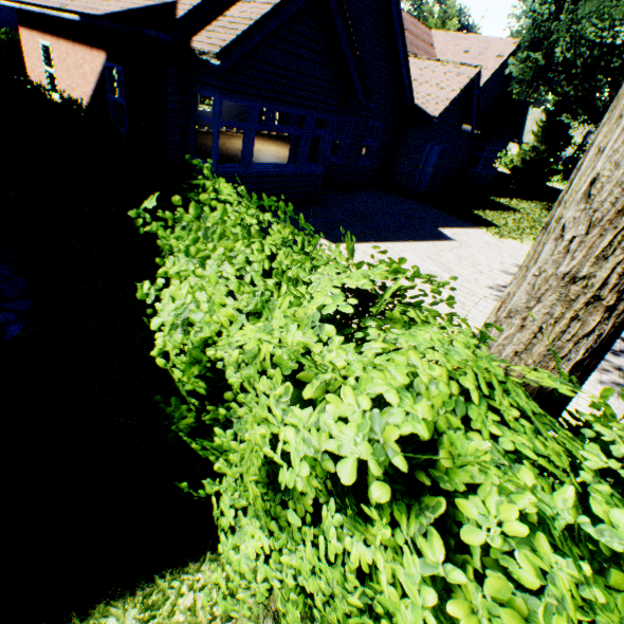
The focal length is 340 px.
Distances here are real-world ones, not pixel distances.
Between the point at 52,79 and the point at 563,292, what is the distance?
16.7 metres

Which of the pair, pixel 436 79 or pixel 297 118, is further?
pixel 297 118

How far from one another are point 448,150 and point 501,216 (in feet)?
14.1

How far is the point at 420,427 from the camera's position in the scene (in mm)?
1026

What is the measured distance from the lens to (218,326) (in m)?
1.69

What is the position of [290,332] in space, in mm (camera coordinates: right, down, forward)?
(-83, 78, 1309)

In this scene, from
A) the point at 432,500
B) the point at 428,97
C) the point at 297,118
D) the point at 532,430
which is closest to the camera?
the point at 432,500

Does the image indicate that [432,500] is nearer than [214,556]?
Yes

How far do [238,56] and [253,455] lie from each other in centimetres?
745

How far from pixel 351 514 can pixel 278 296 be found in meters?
1.05

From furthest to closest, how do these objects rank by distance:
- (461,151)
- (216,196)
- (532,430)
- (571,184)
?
(461,151) → (216,196) → (571,184) → (532,430)

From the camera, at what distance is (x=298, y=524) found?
1.11 metres

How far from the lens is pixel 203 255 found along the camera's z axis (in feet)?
5.82

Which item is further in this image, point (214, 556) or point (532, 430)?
point (214, 556)

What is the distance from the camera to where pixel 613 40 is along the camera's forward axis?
11.6 m

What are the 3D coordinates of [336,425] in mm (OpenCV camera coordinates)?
(76, 342, 1029)

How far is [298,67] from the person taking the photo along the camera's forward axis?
8151mm

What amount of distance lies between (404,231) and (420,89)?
785 cm

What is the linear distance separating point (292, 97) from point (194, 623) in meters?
9.72

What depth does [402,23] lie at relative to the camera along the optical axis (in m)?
10.9

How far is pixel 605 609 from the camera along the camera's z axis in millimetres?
961

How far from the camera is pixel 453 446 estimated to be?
1.17m

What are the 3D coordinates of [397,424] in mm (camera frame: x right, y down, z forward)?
(268, 352, 1066)
